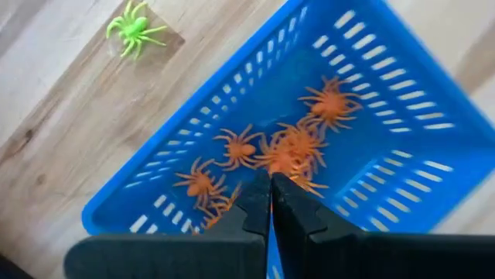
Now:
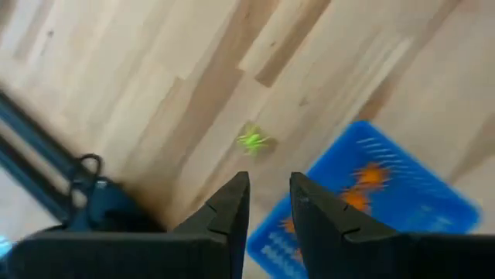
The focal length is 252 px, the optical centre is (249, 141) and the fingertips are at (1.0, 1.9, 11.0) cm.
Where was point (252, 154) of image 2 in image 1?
[133, 55]
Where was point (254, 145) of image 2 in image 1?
[138, 38]
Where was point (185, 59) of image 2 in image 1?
out of view
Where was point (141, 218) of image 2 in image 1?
out of view
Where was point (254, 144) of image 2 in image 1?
[138, 37]
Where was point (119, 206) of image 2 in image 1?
out of view
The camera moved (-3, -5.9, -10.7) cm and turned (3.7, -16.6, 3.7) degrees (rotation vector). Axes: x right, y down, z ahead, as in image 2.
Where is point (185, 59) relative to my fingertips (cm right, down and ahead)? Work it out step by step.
In image 1: out of view, so can't triangulate
Depth ≈ 29.2 cm
Right of the camera = (x - centre x) * depth / focal length = (185 - 249) * 29.2 / 252 = -7.4 cm
Down from the camera = (y - centre y) * depth / focal length = (59 - 141) * 29.2 / 252 = -9.5 cm
Offset = (right, down, depth) - fingertips = (-7.4, -9.5, 29.2) - (1.0, 1.9, 11.0) = (-8.4, -11.4, 18.2) cm
Would the fingertips close on that exact spot? no
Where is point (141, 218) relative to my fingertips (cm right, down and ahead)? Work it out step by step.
In image 1: out of view, so can't triangulate
Depth ≈ 30.1 cm
Right of the camera = (x - centre x) * depth / focal length = (141 - 249) * 30.1 / 252 = -12.9 cm
Down from the camera = (y - centre y) * depth / focal length = (218 - 141) * 30.1 / 252 = 9.2 cm
Offset = (right, down, depth) - fingertips = (-12.9, 9.2, 30.1) - (1.0, 1.9, 11.0) = (-13.9, 7.3, 19.1) cm
Would the fingertips close on that exact spot? no
